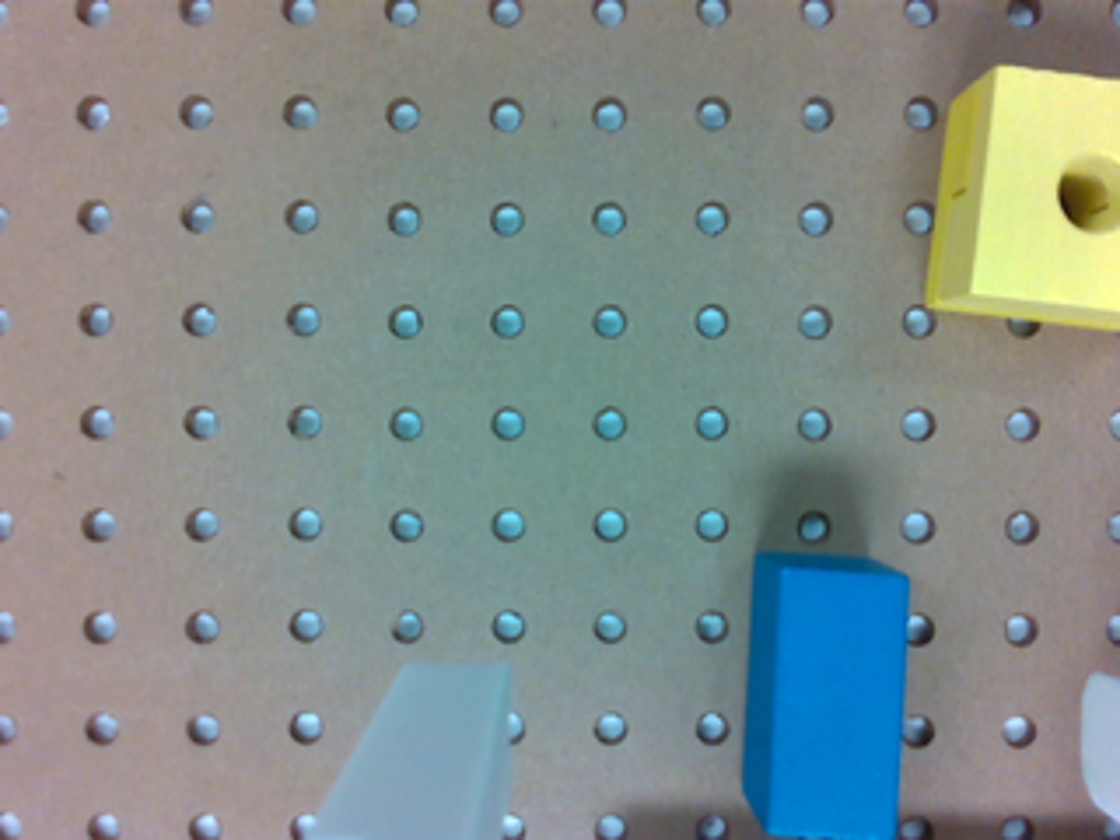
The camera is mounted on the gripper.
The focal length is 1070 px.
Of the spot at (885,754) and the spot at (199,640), the spot at (199,640) is lower.
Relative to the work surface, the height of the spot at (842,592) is 0.03 m.
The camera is 0.27 m above the work surface.
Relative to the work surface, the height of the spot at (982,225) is 0.03 m.
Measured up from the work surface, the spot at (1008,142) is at 0.03 m.
